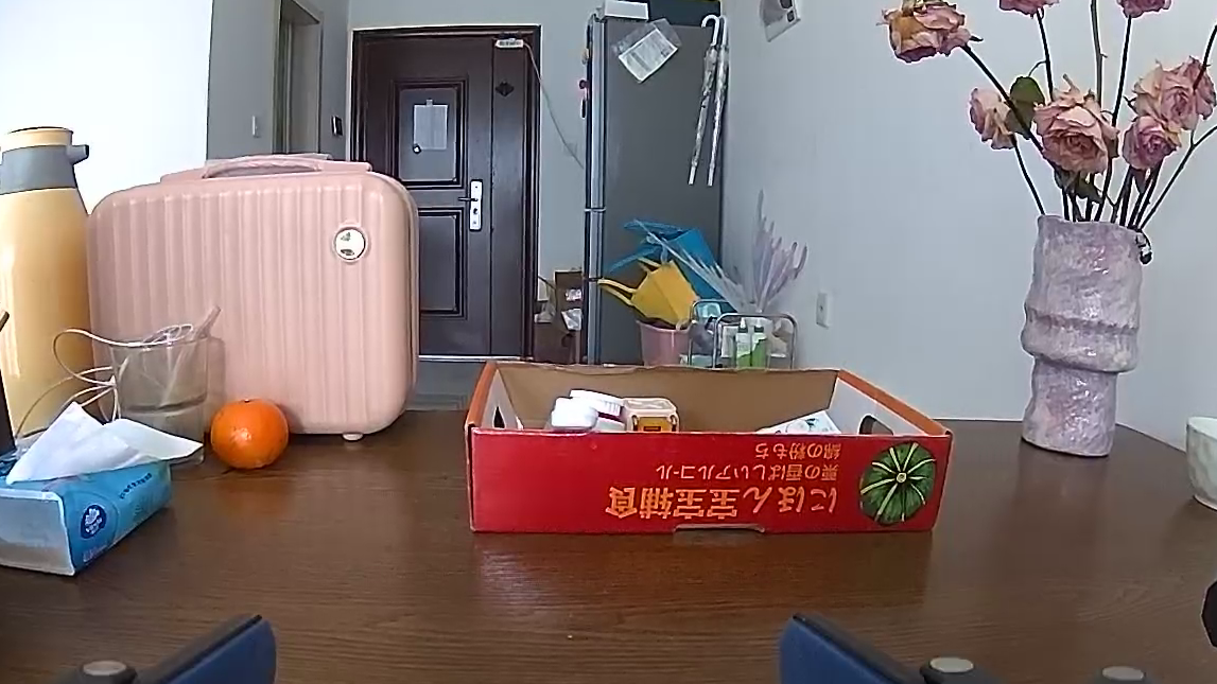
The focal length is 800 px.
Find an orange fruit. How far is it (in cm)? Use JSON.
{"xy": [250, 432], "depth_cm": 60.2}
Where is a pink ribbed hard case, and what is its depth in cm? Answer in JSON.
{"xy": [254, 297], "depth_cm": 64.8}
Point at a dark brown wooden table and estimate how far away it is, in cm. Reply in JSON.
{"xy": [535, 599], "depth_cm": 42.0}
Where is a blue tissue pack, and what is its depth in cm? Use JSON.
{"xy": [63, 509], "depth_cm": 40.2}
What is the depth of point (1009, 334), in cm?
113.5
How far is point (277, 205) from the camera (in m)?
0.626
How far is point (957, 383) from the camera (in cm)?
131.5
